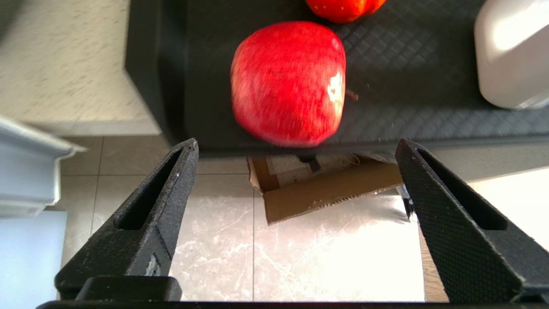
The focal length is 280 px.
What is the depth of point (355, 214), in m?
1.05
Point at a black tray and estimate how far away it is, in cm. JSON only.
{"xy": [422, 104], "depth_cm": 22.0}
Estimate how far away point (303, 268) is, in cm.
101.9
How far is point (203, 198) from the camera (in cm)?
110.6
